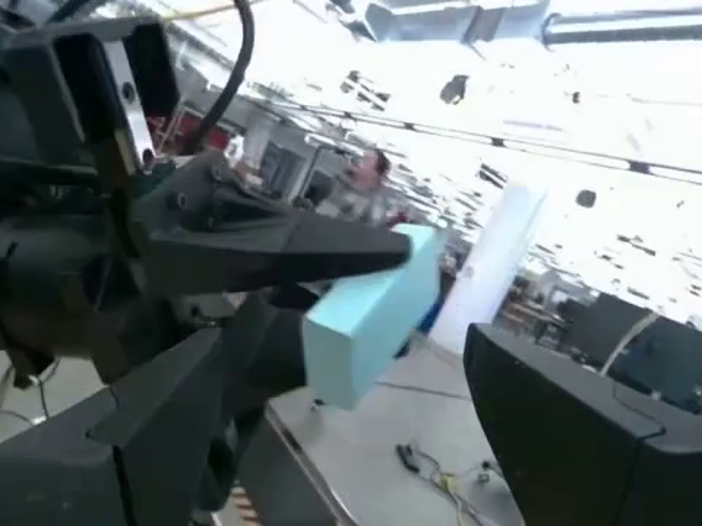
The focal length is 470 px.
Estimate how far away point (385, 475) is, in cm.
276.9
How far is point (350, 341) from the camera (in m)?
0.13
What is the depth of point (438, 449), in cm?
341.4
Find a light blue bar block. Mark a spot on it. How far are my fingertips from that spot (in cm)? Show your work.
Where the fingertips would meet: at (345, 348), depth ≈ 10.9 cm
Light blue bar block: at (366, 316), depth ≈ 13.6 cm
Forward = object depth − fingertip depth = 13.6 − 10.9 = 2.7 cm
Right of the fingertips ≈ 0.9 cm
Down from the fingertips ≈ -0.5 cm
Total distance = √(forward² + right² + down²) = √(2.7² + 0.9² + (-0.5)²) = 2.9 cm
